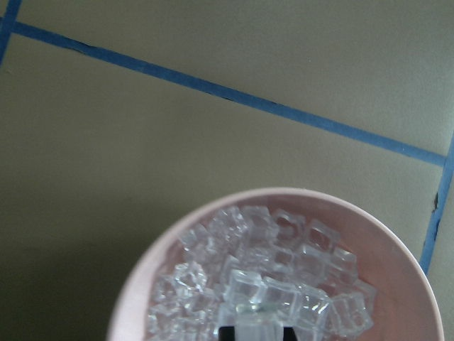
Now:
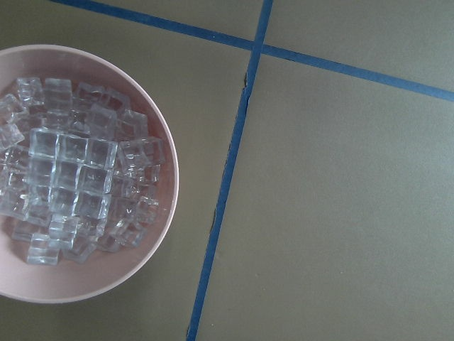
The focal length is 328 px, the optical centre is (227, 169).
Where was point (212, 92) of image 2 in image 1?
[399, 213]
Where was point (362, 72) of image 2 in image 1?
out of view
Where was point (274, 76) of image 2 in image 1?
out of view
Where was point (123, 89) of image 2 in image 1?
[345, 229]
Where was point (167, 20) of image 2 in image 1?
[352, 129]
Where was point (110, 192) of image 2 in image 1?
out of view
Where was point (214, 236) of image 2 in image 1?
out of view
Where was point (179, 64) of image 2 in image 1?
[364, 179]
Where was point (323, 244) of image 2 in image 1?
out of view
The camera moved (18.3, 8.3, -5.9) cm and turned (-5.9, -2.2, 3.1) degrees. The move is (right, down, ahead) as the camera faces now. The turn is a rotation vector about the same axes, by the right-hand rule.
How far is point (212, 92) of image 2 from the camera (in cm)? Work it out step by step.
In image 1: (399, 213)
Lens distortion: small
Without the rotation = (399, 213) rotated by (5.9, 2.2, -3.1) degrees = (415, 170)
Disparity in x = 415 - 212 = 203 px
Pixels from centre = 415 - 227 = 188 px
Depth = (focal length * move right - pixels from centre * move ahead) / disparity = (328 * 18.3 - 188 * (-5.9)) / 203 = (6002.4 - (-1109.2)) / 203 = 7111.6 / 203 = 35.0 cm
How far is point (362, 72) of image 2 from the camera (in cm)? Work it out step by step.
In image 1: out of view, so can't triangulate
Depth by eye: about 35.8 cm
